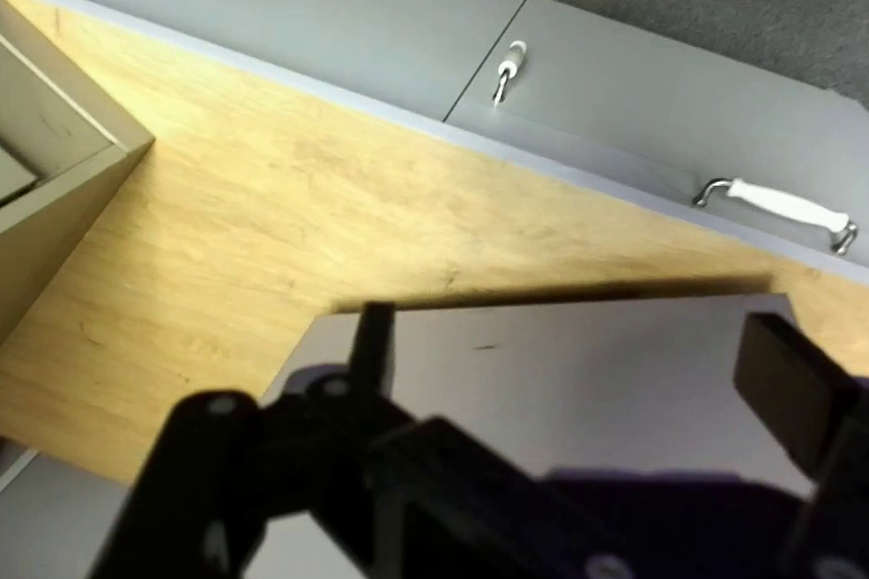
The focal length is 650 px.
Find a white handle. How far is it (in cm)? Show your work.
Pixel: (771, 199)
Opposite edges: (730, 185), (847, 226)
Size in the image = sqrt((847 - 730)^2 + (226 - 185)^2) = 124 px
Physical size ≈ 11.0 cm
Distance from the camera = focal length * physical size / size in the image = 650 * 11.0 / 124 = 57.7 cm
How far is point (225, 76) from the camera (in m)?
0.564
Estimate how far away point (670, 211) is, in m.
0.540
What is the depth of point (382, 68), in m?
0.666
